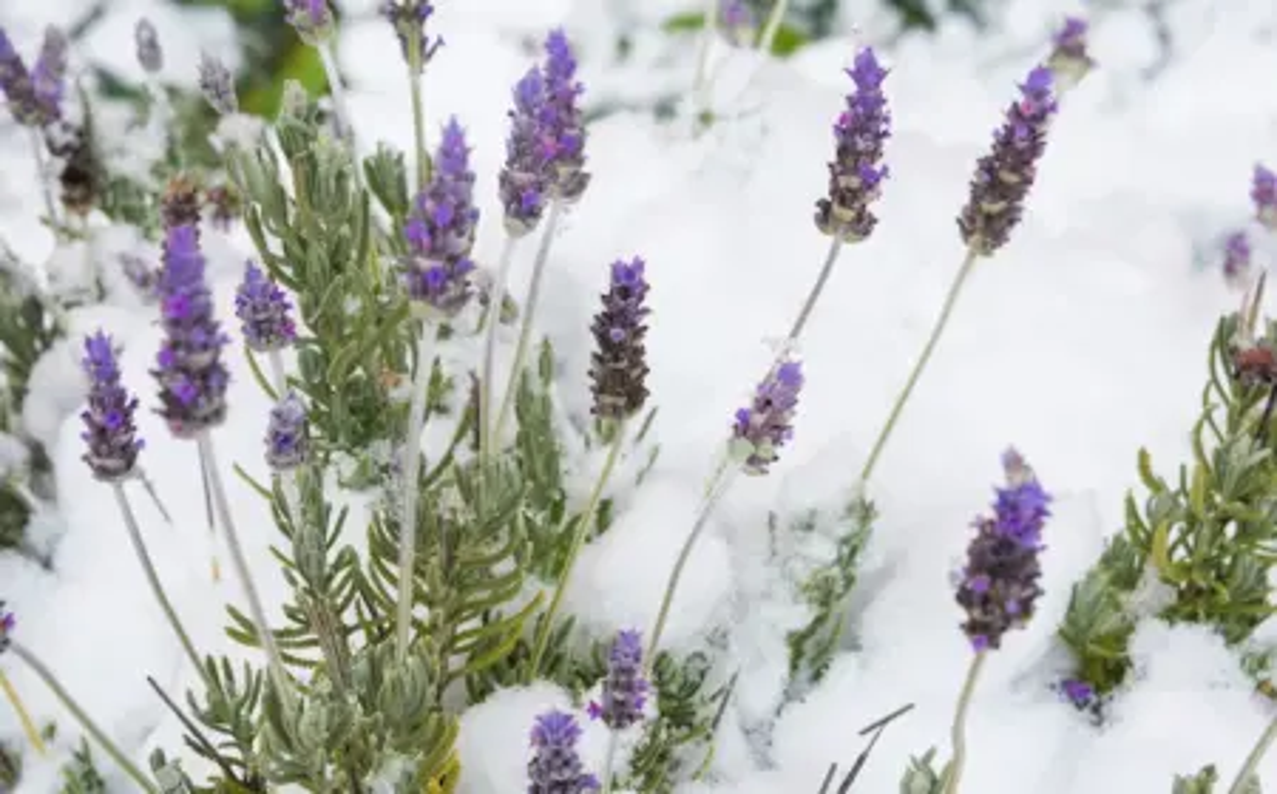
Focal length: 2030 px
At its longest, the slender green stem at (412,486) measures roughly 60 mm.
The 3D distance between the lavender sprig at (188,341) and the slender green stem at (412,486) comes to 56 mm.
